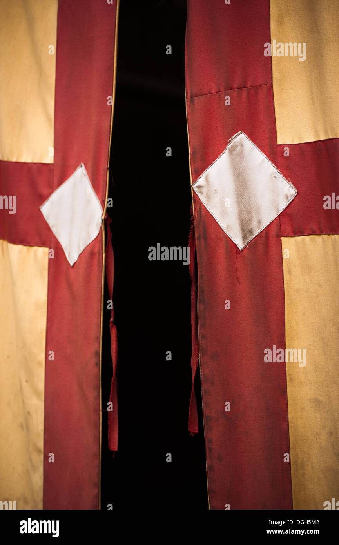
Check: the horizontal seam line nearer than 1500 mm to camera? yes
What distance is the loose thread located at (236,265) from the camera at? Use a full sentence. The distance between the camera and the loose thread located at (236,265) comes out to 752 mm.
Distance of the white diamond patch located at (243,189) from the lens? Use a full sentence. From the viewpoint of this photo, the white diamond patch located at (243,189) is 758 mm away.
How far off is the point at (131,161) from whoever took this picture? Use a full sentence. In this image, the depth of the point at (131,161) is roughly 960 mm.
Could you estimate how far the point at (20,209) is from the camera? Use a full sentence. Looking through the camera, the point at (20,209) is about 827 mm away.
